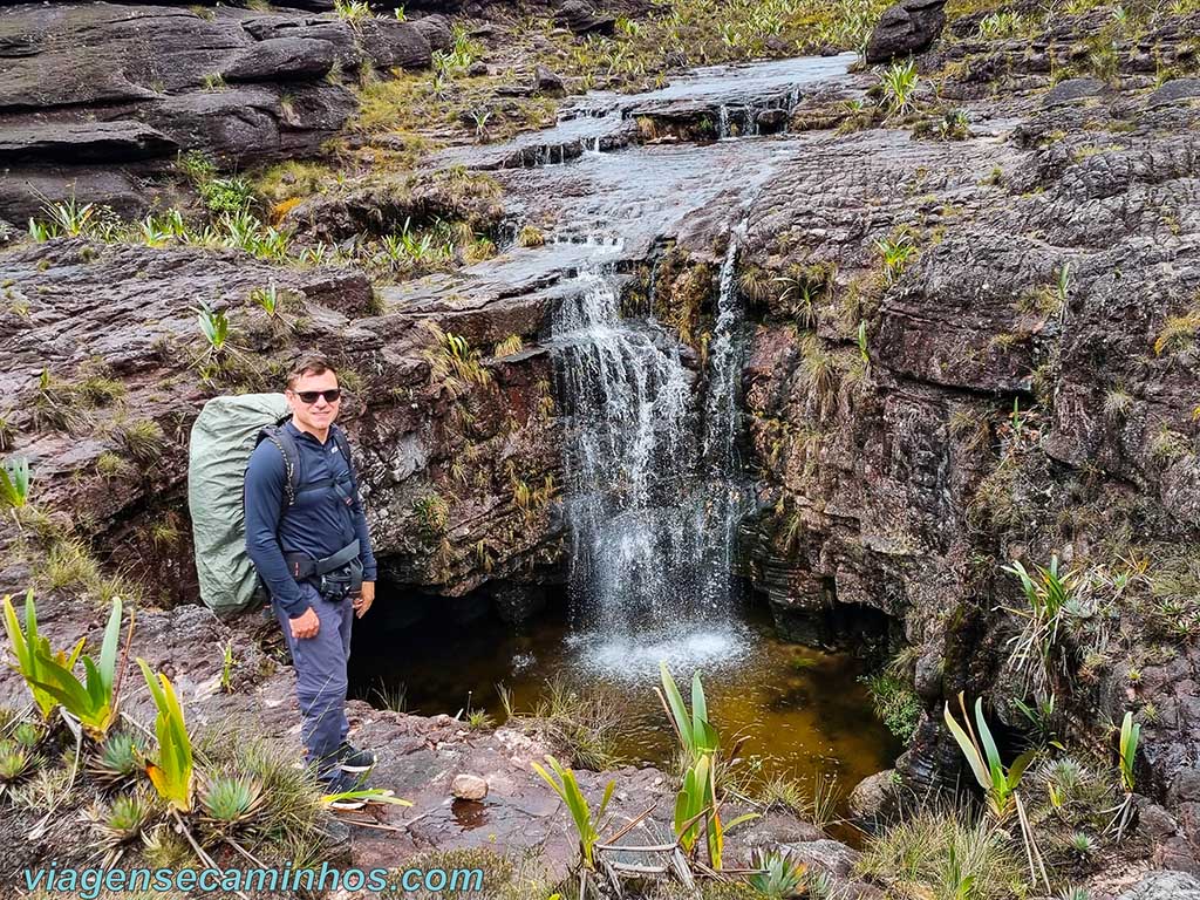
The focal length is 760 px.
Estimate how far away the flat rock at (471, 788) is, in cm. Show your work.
Opposite edges: (450, 787), (488, 787)
Real size ≈ 21.0 cm
Size in pixels = 488 − 450 = 38 px
Distance = focal length × real size ÷ size in pixels = 760 × 21.0 ÷ 38 = 420.0 cm
